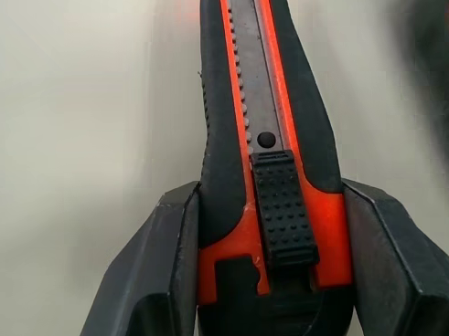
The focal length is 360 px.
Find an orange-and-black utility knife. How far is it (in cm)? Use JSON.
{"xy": [274, 294], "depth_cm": 8.3}
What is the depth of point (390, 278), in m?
0.07
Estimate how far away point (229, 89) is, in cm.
10.6
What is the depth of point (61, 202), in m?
0.10
